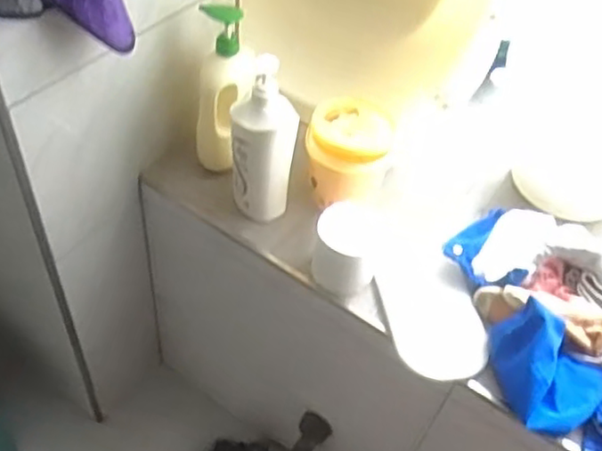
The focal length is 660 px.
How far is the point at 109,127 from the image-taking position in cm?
98.4

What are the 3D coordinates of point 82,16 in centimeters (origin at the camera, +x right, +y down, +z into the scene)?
(-25.3, -24.2, 75.5)

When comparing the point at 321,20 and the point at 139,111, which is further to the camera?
the point at 321,20

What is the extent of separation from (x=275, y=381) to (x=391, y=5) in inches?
31.95

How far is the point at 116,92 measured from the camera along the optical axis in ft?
3.11

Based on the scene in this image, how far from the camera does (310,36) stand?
50.64 inches

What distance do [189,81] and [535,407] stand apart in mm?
697

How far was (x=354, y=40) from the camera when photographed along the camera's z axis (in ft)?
4.18

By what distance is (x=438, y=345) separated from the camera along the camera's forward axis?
0.93 m

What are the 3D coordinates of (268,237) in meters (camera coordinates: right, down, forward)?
(-0.051, 0.020, 1.032)

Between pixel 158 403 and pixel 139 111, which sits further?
pixel 158 403

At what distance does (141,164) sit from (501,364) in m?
0.65

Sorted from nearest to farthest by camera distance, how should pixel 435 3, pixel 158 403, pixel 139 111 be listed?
pixel 139 111 < pixel 435 3 < pixel 158 403

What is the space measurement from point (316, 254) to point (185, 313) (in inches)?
21.26

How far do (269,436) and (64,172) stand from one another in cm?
80.1

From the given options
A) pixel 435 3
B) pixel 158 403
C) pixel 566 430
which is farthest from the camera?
pixel 158 403

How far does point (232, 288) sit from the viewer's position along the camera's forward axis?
1.35 metres

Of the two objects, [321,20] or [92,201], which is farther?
[321,20]

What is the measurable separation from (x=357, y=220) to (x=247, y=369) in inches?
23.91

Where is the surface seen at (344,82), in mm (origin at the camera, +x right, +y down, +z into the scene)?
(85, -284, 1303)

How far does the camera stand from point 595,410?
84.8 centimetres

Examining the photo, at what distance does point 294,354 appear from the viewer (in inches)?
54.64

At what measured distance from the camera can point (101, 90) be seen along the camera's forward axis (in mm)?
922
